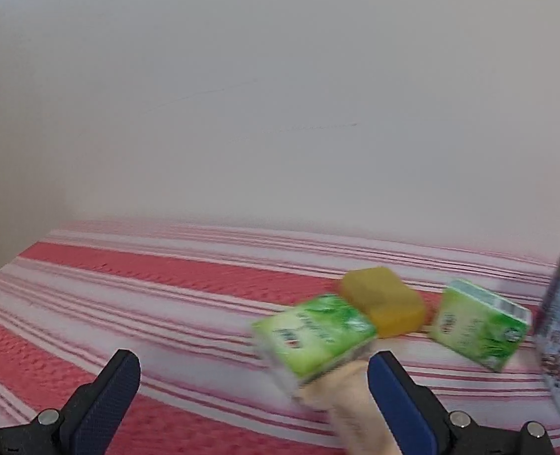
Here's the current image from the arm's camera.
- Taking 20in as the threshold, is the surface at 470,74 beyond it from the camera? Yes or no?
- No
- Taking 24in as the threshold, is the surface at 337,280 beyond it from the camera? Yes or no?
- No
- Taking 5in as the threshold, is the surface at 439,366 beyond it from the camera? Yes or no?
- Yes
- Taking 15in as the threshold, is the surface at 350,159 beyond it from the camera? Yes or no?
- No
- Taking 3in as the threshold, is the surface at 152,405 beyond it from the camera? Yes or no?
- Yes
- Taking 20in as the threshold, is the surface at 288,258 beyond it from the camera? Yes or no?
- No
